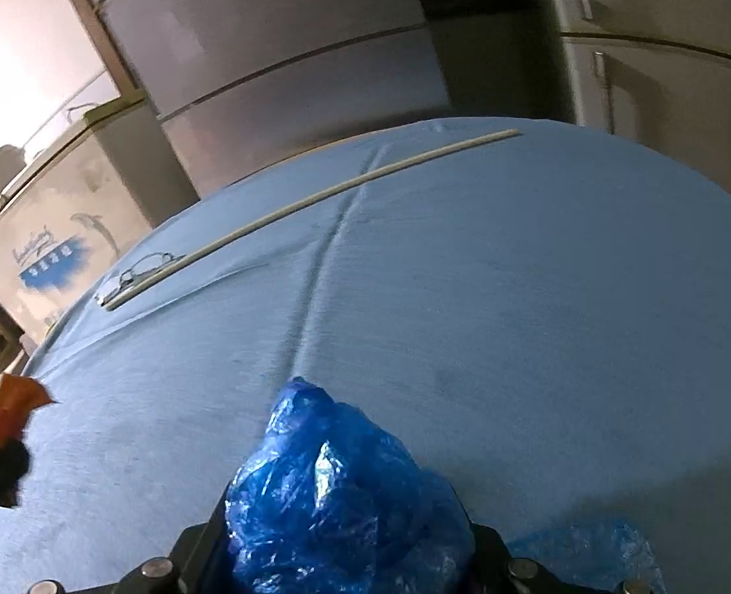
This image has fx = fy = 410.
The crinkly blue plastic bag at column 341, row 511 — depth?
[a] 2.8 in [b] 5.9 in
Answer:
[a] 2.8 in
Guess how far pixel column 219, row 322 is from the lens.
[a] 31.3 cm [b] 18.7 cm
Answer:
[a] 31.3 cm
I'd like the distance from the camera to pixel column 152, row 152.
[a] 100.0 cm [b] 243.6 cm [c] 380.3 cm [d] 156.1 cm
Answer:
[a] 100.0 cm
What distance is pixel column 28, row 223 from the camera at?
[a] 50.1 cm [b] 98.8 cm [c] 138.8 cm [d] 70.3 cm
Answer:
[b] 98.8 cm
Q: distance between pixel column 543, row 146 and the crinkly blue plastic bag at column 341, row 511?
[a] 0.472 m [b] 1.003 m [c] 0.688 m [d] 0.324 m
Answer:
[a] 0.472 m
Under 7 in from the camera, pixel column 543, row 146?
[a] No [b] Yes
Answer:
[a] No
